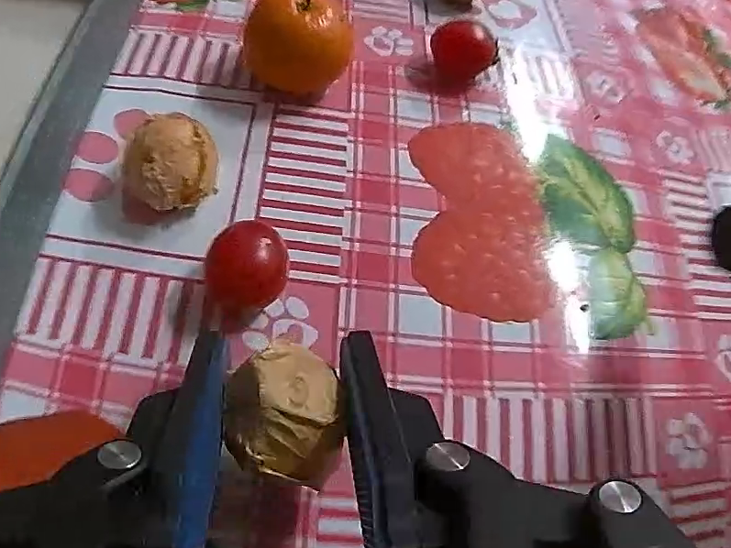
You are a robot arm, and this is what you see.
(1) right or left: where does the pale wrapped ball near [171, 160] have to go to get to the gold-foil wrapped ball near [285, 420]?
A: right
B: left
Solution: A
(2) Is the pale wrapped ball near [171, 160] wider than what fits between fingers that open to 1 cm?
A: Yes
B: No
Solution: A
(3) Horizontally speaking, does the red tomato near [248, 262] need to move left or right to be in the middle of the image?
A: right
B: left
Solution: A
